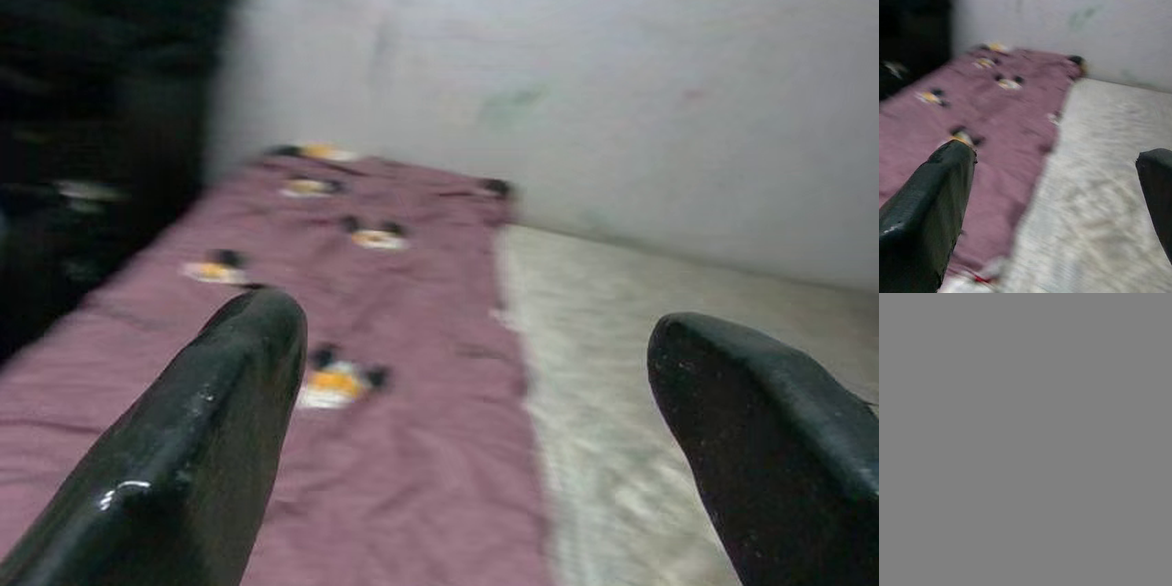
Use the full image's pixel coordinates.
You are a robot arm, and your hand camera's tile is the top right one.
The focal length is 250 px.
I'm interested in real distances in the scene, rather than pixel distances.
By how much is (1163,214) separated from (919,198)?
76mm

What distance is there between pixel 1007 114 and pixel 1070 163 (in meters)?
0.301

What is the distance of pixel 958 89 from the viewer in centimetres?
99.8

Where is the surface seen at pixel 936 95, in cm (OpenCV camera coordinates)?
(-33.5, -19.3, 95.3)

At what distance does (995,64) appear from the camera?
1193 mm

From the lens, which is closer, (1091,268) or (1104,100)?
(1091,268)

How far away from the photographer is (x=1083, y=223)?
1.731 feet

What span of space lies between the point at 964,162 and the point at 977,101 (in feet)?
2.838

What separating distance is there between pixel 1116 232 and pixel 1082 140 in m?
0.345

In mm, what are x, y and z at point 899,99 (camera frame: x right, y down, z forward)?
(-458, -172, 922)

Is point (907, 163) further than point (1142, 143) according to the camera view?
No

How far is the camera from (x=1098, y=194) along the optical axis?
0.599m

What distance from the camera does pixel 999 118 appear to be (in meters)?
0.840

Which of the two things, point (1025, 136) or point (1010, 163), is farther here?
point (1025, 136)

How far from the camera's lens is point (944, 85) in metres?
1.023

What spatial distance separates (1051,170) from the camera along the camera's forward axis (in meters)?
0.664

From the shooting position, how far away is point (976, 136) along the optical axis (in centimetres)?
75.1

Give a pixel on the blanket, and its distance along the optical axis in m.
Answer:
(934, 122), 0.809 m
